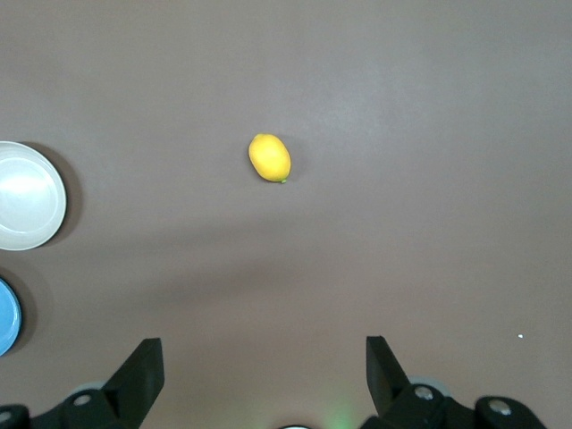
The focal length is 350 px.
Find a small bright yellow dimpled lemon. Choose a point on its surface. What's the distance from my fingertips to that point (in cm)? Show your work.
Where the fingertips would meet: at (265, 341), depth ≈ 16.4 cm
Small bright yellow dimpled lemon: at (269, 154), depth ≈ 57.3 cm
Ahead = object depth − fingertip depth = 57.3 − 16.4 = 40.9 cm
Right of the fingertips ≈ -2.0 cm
Down from the fingertips ≈ -16.2 cm
Distance = √(ahead² + right² + down²) = √(40.9² + (-2.0)² + (-16.2)²) = 44.0 cm
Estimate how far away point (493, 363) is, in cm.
68.1
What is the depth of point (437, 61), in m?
0.601
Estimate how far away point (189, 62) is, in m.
0.607
